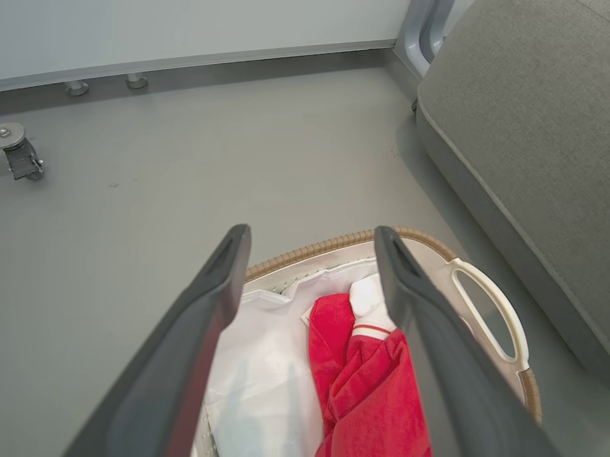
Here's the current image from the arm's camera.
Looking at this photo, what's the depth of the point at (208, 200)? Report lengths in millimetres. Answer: 466 mm.
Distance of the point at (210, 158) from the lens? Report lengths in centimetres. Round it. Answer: 50 cm.
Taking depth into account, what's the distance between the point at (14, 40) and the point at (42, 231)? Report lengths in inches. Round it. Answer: 11 in.
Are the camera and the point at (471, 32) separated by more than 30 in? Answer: No.
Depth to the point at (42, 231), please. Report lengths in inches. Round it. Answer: 16 in.
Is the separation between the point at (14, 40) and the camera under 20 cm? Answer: No.
